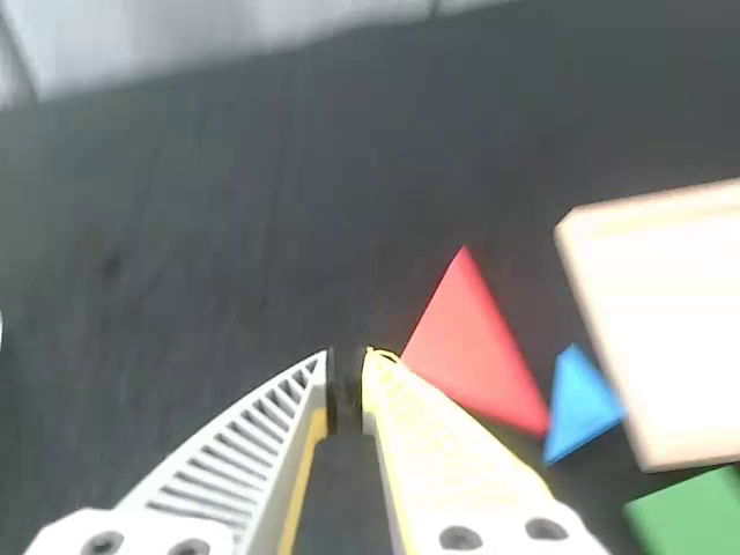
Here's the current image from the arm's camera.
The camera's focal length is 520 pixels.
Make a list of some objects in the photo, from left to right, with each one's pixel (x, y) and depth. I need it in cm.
1. red triangle block: [461, 345], 24.1 cm
2. blue triangle block: [583, 407], 21.2 cm
3. light wooden box: [655, 279], 24.2 cm
4. green block: [700, 515], 18.3 cm

